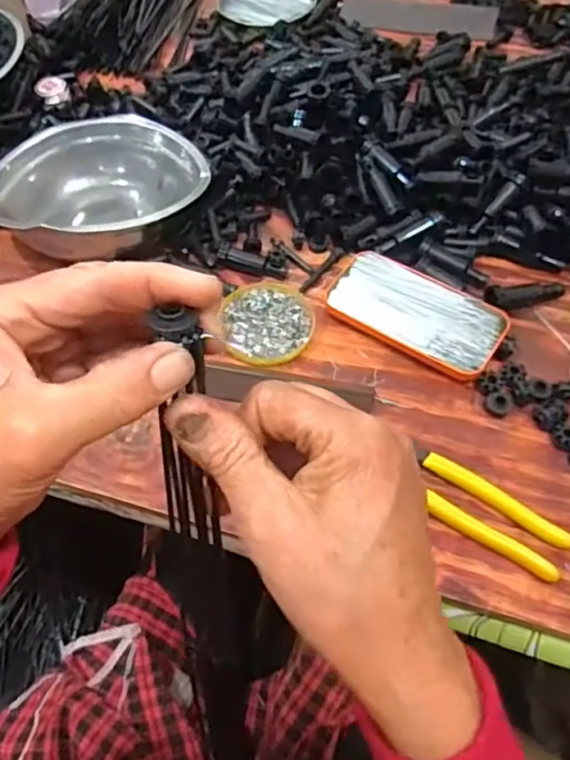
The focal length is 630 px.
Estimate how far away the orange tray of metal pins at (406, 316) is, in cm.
54.5
